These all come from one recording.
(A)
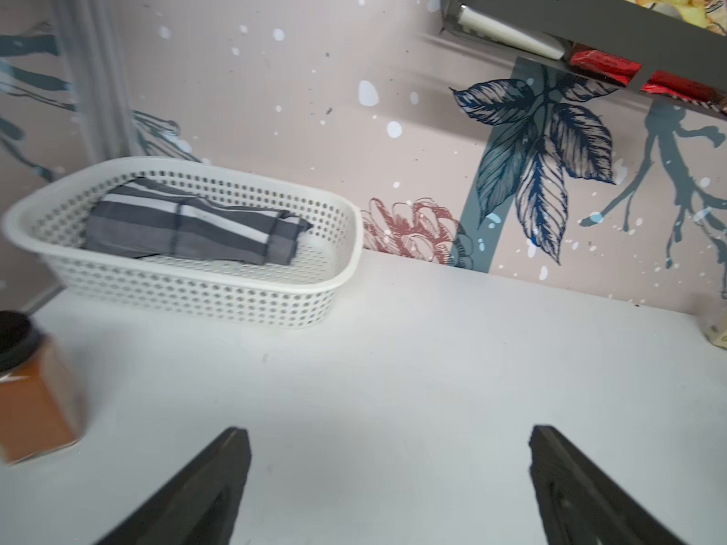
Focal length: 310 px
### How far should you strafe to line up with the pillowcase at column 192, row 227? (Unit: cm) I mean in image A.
left: 25.5 cm

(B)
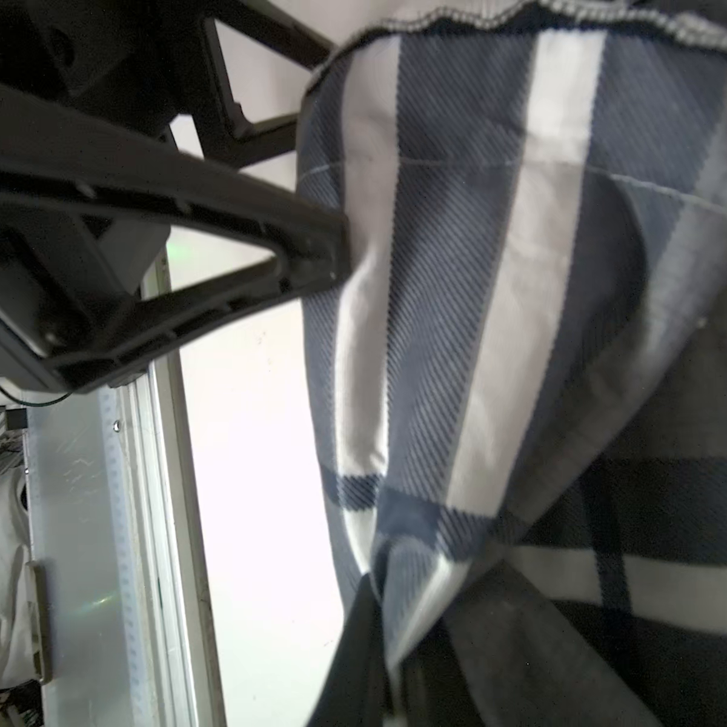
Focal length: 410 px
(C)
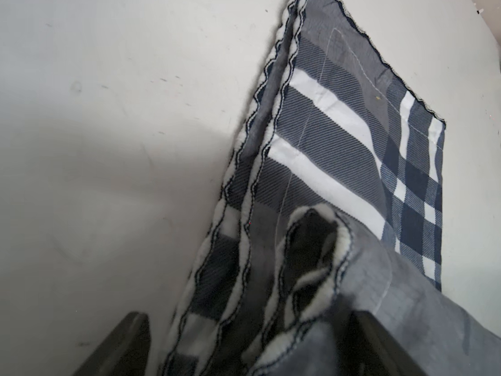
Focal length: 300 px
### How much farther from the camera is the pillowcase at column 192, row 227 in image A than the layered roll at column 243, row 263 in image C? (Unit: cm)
27.5 cm

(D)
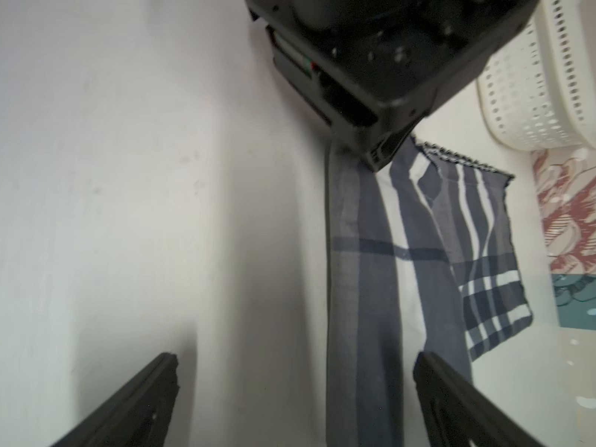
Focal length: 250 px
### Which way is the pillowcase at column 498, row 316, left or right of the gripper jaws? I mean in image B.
right

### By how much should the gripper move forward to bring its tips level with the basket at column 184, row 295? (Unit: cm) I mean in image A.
21.8 cm

